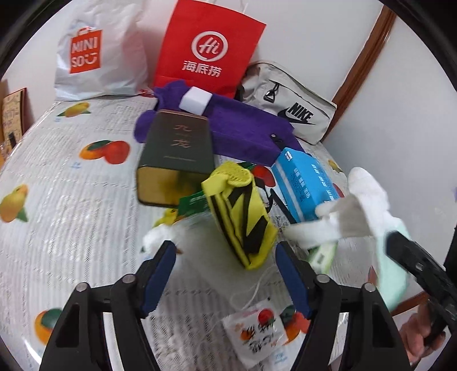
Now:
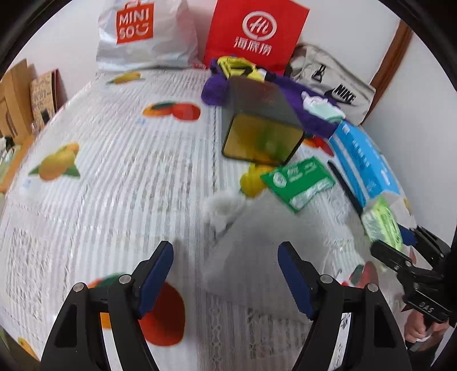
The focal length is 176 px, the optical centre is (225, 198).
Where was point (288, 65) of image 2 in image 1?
[239, 86]
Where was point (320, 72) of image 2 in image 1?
[273, 92]
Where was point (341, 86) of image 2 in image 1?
[297, 104]
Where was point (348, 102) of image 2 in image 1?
[305, 120]
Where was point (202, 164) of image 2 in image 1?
[120, 212]
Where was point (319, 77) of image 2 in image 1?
[272, 97]
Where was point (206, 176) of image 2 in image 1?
[121, 225]
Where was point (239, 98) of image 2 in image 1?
[149, 145]
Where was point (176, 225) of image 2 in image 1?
[94, 271]
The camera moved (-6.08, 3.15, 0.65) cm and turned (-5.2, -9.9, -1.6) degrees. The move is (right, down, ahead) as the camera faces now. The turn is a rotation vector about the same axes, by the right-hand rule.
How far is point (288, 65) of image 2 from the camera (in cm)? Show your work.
In image 1: (239, 86)
Lens distortion: too large to triangulate
Depth ≈ 38.6 cm
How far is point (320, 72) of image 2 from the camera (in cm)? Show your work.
In image 1: (273, 92)
Lens distortion: too large to triangulate
Depth ≈ 35.2 cm
